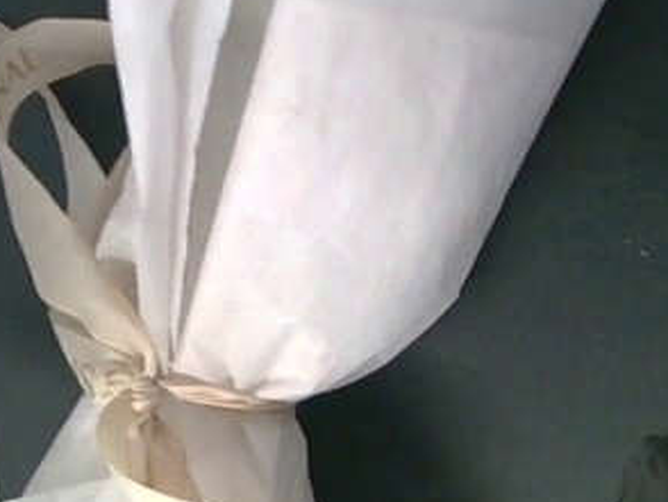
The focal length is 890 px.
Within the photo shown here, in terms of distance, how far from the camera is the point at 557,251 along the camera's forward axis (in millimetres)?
231

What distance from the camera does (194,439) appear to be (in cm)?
22.3

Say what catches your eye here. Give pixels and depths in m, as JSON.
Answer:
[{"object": "paper cone", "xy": [410, 60], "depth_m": 0.201}]

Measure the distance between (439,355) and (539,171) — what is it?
0.056m

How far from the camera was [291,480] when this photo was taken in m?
0.235

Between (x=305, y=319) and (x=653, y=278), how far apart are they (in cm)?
8.5

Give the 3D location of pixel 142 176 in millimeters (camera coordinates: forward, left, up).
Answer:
(206, 45, 18)

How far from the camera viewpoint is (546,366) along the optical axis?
23.1cm

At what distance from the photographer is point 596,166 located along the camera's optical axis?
22.8 centimetres

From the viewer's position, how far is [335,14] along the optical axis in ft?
0.656

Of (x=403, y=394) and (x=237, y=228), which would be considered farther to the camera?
(x=403, y=394)

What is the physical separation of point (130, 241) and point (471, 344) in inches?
3.68

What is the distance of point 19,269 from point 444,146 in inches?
7.31

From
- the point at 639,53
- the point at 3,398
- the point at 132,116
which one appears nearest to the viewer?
the point at 132,116

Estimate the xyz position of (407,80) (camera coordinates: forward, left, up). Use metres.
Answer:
(0.203, -0.017, 0.039)

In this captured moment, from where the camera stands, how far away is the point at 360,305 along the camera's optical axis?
217mm

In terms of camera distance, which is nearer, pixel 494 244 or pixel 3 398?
pixel 494 244

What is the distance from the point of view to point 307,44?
0.201 meters
